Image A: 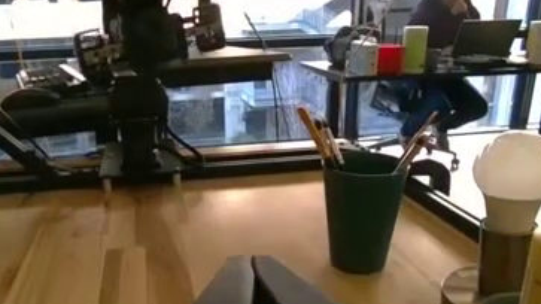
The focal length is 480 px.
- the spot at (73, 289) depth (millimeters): 438
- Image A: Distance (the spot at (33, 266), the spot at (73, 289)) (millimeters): 76
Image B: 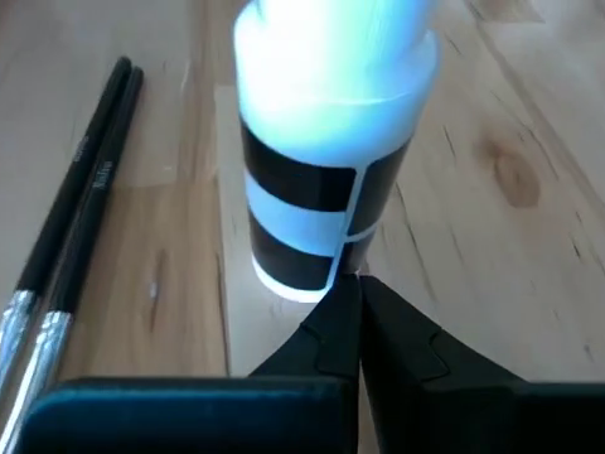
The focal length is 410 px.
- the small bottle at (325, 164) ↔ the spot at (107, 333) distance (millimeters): 79
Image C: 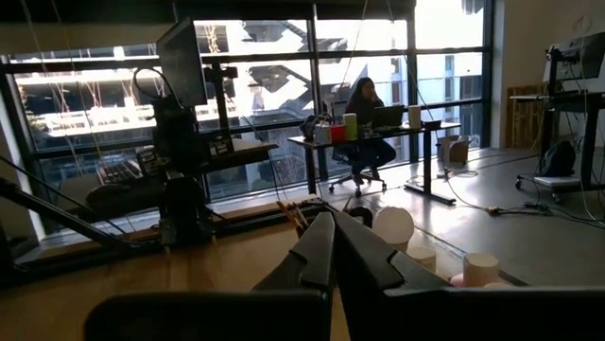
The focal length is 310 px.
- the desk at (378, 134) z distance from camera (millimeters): 2681
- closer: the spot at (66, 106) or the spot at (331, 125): spot at (331, 125)
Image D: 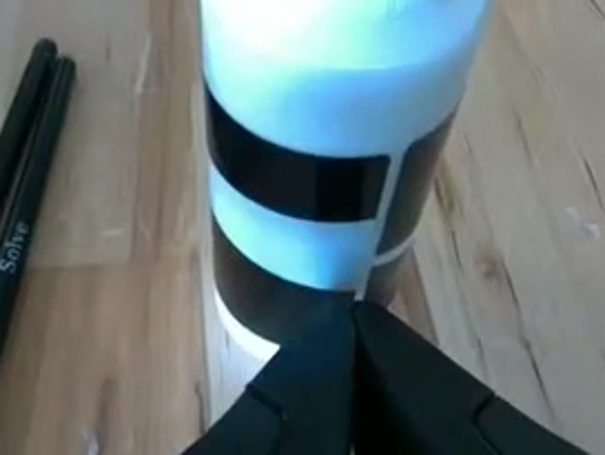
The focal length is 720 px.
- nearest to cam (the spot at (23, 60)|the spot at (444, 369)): spot at (444, 369)
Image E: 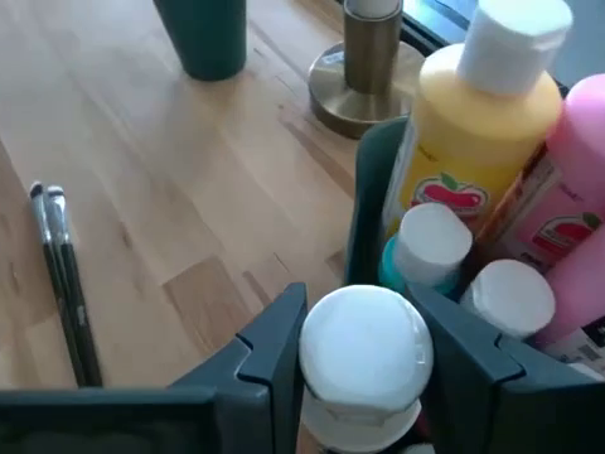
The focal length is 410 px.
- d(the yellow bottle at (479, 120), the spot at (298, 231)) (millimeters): 153
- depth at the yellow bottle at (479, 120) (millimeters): 127
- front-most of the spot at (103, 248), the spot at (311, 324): spot at (311, 324)
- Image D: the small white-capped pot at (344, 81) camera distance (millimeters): 79
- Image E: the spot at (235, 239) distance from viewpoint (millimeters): 261
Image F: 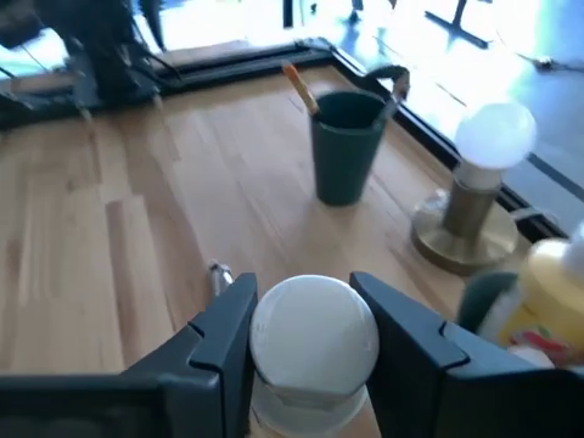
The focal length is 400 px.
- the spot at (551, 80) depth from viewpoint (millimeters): 2461
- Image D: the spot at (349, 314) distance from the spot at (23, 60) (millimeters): 121
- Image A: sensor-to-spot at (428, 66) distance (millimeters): 2553
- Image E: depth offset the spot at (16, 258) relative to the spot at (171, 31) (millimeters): -64
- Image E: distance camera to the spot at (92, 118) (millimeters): 310
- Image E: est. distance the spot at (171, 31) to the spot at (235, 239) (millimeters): 177
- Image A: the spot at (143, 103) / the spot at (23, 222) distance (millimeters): 239
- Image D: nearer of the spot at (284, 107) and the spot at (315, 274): spot at (284, 107)
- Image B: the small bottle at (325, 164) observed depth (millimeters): 75
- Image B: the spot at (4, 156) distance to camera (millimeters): 144
